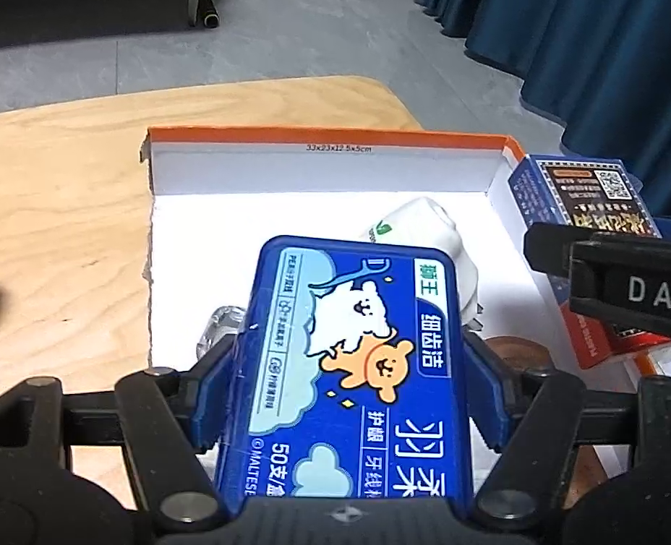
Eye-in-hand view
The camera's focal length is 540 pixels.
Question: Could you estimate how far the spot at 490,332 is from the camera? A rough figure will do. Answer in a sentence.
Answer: The distance between the lens and the spot at 490,332 is 29 cm.

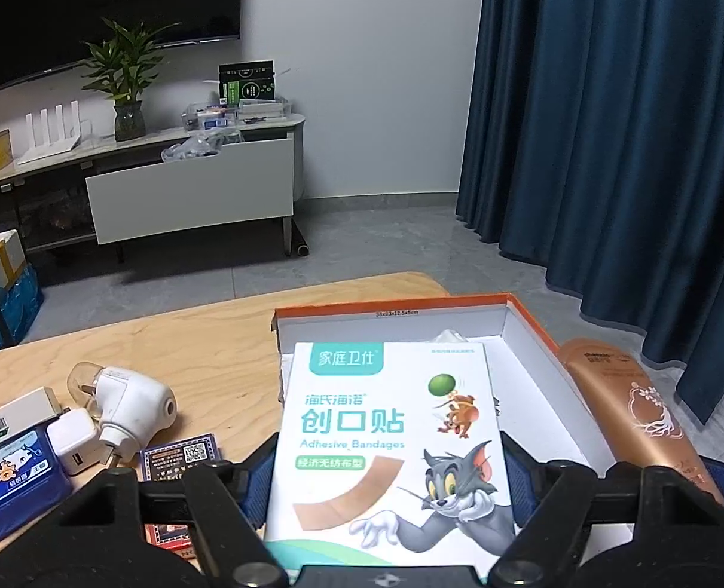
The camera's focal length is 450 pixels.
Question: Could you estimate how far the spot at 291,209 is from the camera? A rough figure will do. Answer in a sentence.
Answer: The distance between the lens and the spot at 291,209 is 130 cm.

